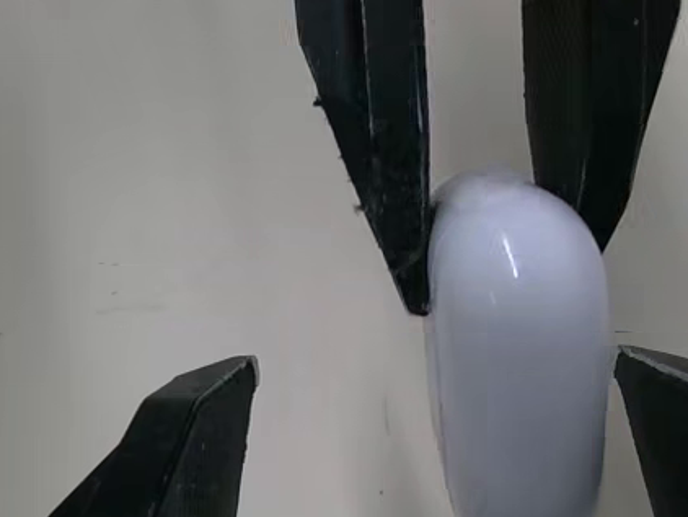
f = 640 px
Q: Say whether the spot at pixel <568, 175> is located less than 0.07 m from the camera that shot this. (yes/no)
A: No.
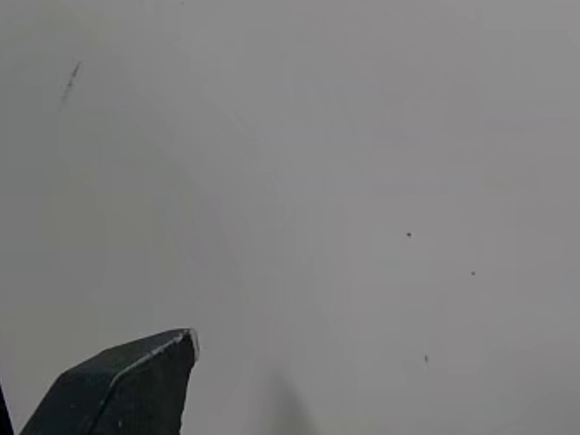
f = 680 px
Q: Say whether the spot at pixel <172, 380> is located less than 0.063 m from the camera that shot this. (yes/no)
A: No.
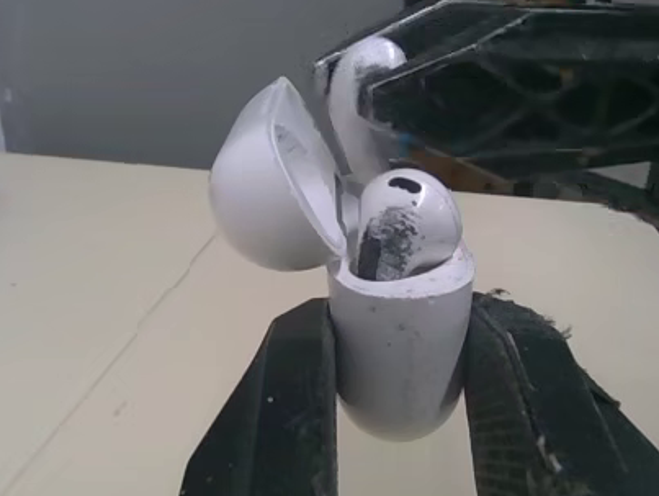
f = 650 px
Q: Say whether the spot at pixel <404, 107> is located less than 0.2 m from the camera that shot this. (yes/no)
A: Yes.
